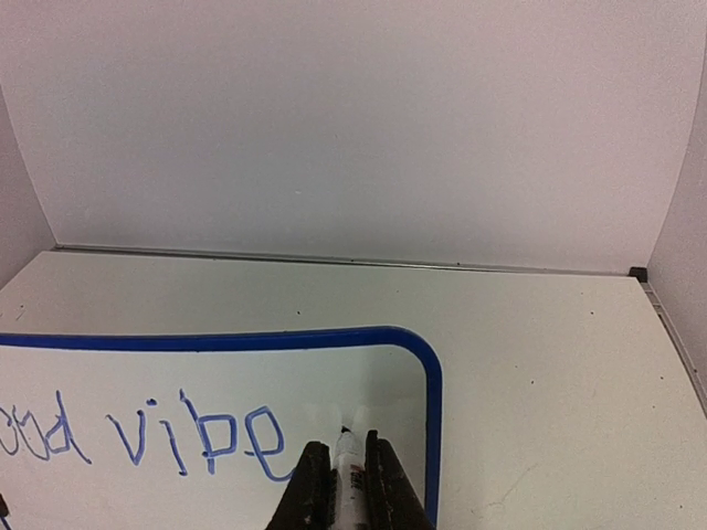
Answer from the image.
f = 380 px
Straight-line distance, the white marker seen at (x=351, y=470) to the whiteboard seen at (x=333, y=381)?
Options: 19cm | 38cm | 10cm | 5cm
5cm
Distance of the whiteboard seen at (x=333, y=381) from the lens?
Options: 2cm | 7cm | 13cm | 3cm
13cm
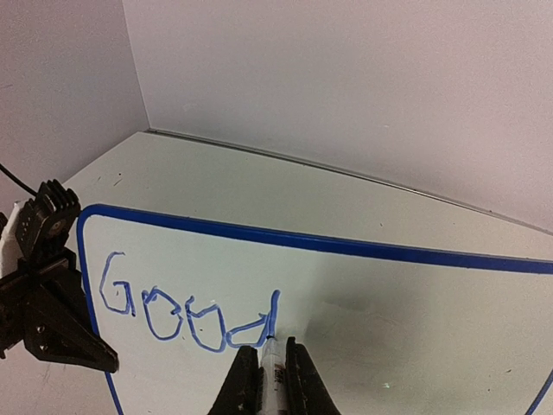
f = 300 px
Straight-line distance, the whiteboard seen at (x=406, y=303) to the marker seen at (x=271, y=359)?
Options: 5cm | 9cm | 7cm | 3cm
7cm
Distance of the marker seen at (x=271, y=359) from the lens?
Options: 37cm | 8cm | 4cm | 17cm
8cm
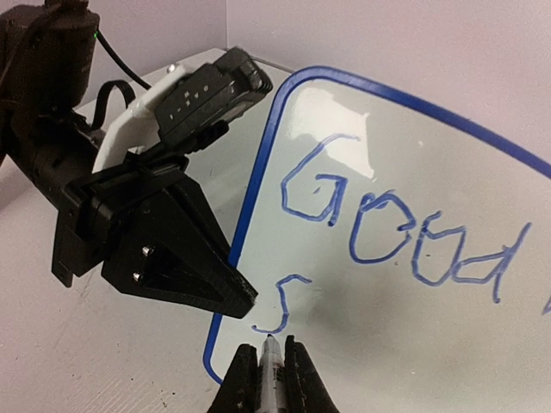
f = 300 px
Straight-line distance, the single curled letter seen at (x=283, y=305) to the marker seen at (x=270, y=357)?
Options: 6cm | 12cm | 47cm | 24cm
6cm
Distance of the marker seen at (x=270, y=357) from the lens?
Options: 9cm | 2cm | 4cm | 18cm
9cm
